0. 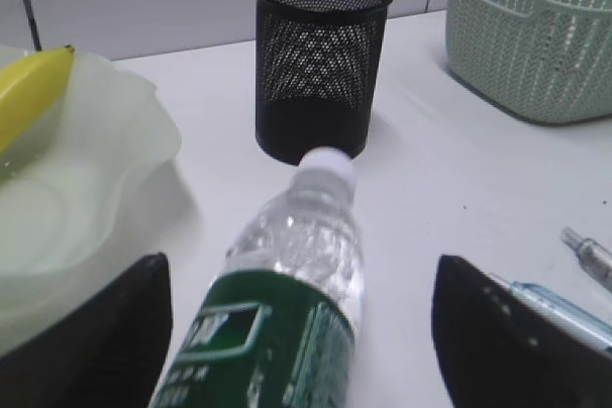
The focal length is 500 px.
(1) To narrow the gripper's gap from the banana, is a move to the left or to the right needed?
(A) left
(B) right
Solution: A
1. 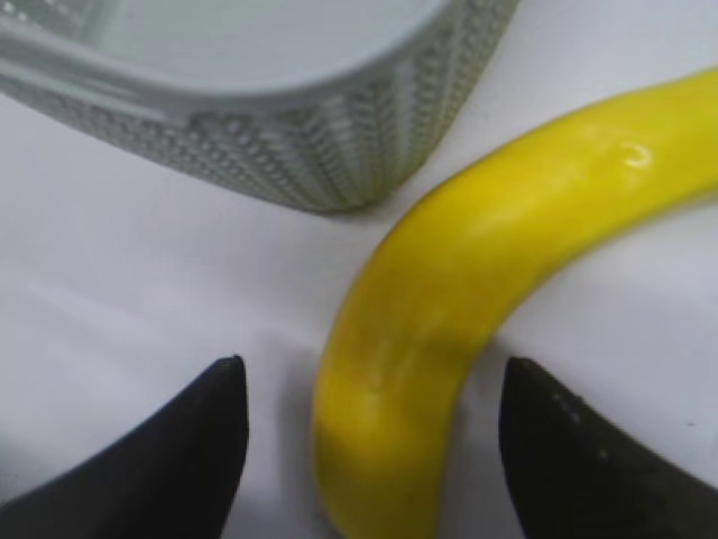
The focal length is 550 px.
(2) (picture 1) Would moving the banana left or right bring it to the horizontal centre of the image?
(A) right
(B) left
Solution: B
